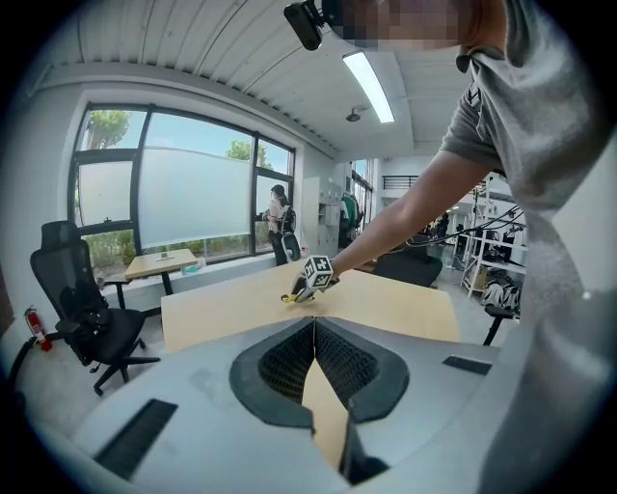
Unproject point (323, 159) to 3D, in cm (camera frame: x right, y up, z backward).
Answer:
(24.1, 217.9, -327.6)

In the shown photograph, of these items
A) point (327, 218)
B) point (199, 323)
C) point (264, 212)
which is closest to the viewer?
point (199, 323)

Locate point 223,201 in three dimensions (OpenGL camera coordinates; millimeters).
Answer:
(-1424, 751, -2053)

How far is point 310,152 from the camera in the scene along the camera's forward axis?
289.6 centimetres

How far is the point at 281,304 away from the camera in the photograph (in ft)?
1.857

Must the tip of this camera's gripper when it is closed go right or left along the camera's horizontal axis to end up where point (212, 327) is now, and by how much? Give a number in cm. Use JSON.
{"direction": "left", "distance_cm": 33.0}

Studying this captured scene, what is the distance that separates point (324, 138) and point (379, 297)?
3.502 metres

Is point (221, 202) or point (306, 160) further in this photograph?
point (306, 160)

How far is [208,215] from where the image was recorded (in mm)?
1918

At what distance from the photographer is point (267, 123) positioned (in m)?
1.949

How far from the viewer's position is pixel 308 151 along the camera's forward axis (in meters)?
2.826

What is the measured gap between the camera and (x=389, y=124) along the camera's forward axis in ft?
6.619

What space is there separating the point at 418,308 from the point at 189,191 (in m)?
2.664

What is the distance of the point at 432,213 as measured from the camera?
304 millimetres

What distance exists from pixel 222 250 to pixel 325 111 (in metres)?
2.911

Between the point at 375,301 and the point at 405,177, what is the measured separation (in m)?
5.865

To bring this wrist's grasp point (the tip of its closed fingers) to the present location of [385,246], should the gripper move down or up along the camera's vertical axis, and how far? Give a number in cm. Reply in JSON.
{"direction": "up", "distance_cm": 6.0}

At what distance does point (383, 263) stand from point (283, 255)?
167.8 cm

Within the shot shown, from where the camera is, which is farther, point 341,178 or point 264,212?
point 341,178

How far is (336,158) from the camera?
356.1 cm

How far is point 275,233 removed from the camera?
2.307 meters

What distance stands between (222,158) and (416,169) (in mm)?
5926

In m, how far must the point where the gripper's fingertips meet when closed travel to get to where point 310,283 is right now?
0.336

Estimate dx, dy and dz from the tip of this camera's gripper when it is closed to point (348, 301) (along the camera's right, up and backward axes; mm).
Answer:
(144, -178, -504)

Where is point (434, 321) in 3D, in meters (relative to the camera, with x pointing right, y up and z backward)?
(0.478, -0.290, -0.451)

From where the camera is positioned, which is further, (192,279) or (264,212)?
(264,212)

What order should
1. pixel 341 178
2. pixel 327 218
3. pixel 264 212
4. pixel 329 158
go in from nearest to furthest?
pixel 264 212 < pixel 327 218 < pixel 329 158 < pixel 341 178
